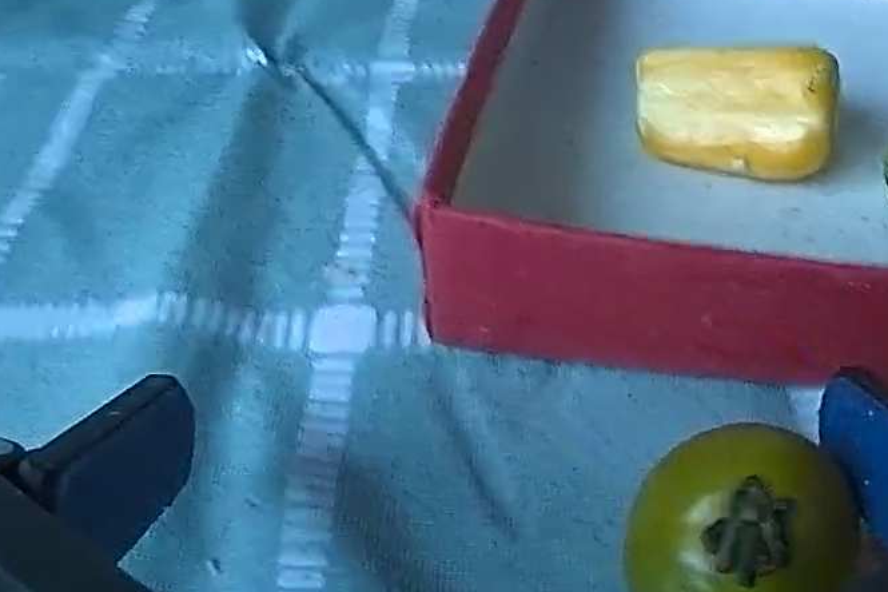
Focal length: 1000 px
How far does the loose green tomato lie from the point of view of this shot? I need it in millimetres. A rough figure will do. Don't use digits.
one hundred thirteen millimetres

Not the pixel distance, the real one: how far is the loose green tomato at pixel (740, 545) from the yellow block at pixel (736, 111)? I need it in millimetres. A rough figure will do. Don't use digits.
one hundred twenty-seven millimetres

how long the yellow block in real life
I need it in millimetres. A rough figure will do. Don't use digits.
forty-seven millimetres

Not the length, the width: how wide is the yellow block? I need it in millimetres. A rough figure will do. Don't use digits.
thirty millimetres

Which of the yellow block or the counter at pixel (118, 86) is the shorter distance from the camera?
the yellow block

